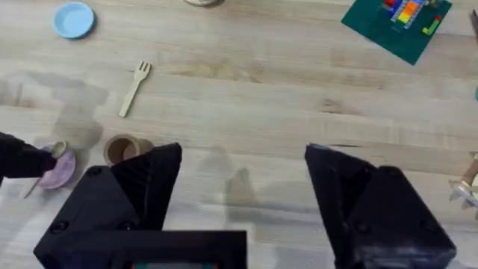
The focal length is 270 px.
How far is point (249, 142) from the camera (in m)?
0.484
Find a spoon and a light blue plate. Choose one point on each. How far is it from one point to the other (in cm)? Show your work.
Spoon: at (59, 150), depth ≈ 46.8 cm
Light blue plate: at (73, 19), depth ≈ 53.7 cm
Offset across the image ≈ 25.3 cm
Depth offset = 53.7 - 46.8 = 6.9 cm
Distance = √(offset across the image² + depth offset²) = √(25.3² + 6.9²) = 26.2 cm
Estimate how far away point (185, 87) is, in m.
0.508
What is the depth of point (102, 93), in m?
0.507
